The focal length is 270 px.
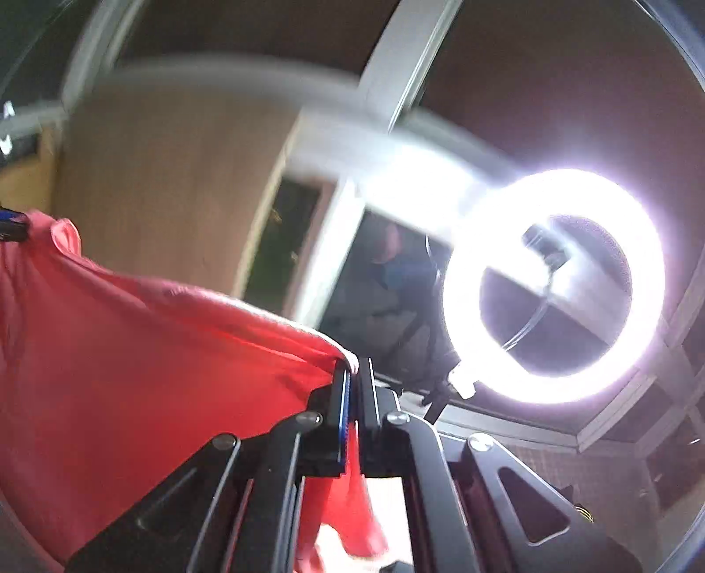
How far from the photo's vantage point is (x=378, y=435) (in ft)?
0.237

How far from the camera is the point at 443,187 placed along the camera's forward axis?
0.232 meters

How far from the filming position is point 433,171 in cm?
22.7

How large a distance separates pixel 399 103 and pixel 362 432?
0.908 feet

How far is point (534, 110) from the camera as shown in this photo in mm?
219

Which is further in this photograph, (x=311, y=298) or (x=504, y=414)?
(x=504, y=414)

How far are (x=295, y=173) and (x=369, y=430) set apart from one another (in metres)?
0.247

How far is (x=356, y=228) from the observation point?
30.6 centimetres

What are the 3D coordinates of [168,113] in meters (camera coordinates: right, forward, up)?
(-0.209, 0.201, 0.204)

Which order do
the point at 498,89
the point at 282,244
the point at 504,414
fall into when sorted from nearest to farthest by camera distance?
the point at 498,89 < the point at 282,244 < the point at 504,414

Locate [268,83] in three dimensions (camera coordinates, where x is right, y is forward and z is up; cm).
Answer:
(-8.8, 20.9, 21.7)

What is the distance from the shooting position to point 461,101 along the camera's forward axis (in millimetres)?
233

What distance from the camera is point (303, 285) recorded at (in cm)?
33.2

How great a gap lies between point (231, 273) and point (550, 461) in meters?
0.844

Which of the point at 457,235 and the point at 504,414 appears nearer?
the point at 457,235

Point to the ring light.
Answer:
(555, 287)

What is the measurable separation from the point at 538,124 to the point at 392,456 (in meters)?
0.374

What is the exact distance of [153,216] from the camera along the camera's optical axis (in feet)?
0.781
